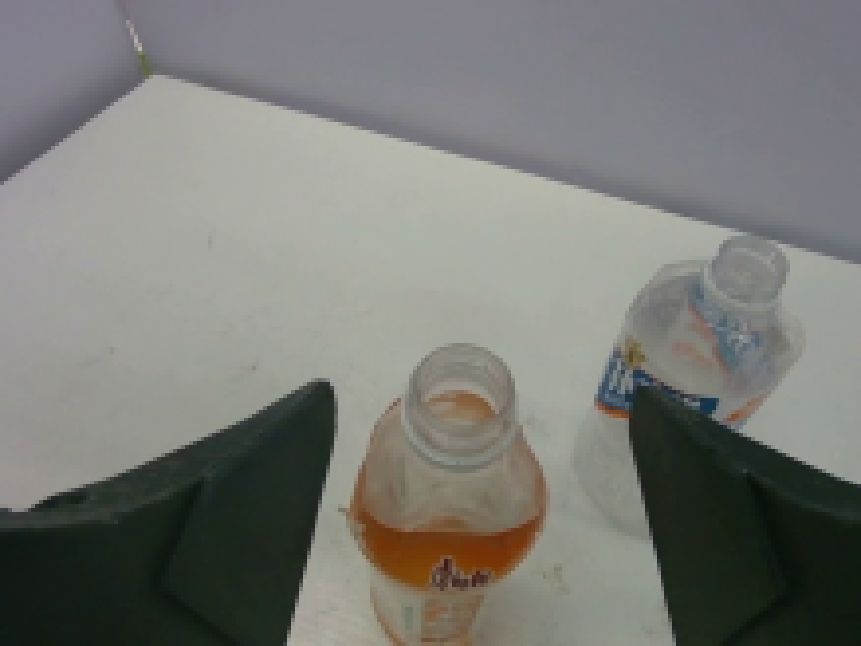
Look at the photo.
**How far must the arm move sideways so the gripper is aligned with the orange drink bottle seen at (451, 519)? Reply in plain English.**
The horizontal offset in the image from the tool tip to the orange drink bottle seen at (451, 519) is 0.9 cm to the left.

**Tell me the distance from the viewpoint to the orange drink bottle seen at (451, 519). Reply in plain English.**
The orange drink bottle seen at (451, 519) sits 16.3 cm from the camera.

